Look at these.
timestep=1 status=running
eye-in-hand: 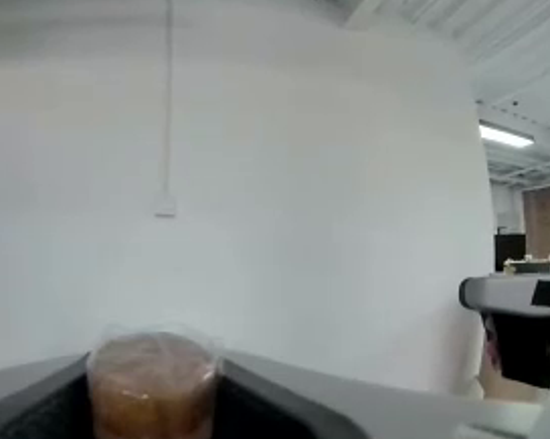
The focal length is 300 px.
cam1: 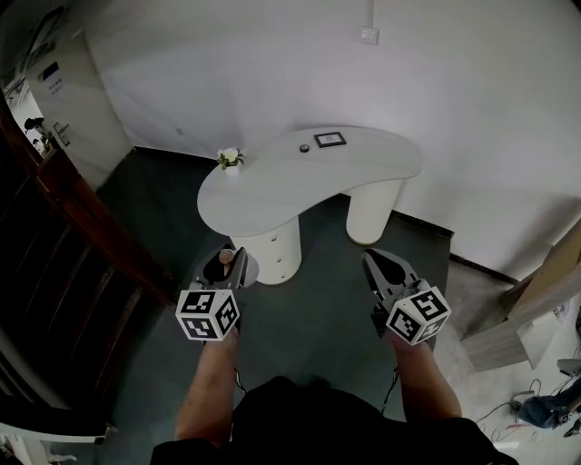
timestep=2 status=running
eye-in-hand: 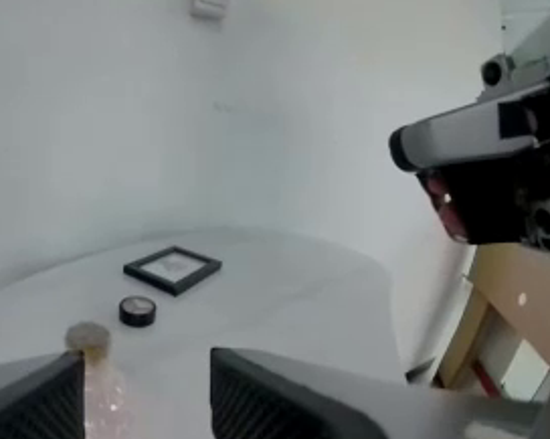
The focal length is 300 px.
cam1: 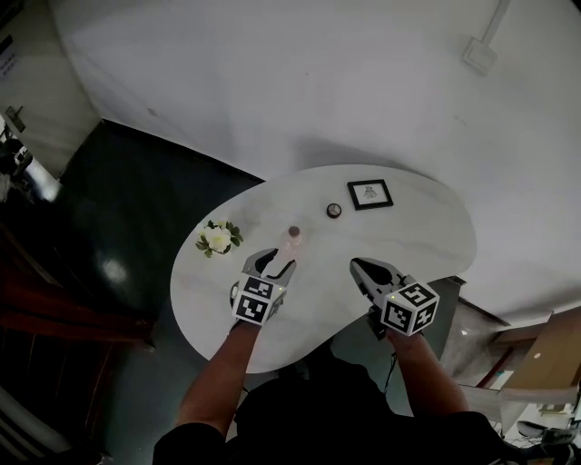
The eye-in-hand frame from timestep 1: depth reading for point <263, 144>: 147 cm
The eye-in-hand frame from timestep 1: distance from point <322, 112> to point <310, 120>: 9 cm
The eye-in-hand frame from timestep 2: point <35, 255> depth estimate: 57 cm
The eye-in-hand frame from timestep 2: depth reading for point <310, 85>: 93 cm
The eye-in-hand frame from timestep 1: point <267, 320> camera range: 137 cm
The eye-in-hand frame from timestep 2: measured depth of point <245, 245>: 75 cm
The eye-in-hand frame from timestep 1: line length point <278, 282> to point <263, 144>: 64 cm
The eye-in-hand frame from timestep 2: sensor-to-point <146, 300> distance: 37 cm
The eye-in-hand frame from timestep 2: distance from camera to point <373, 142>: 115 cm
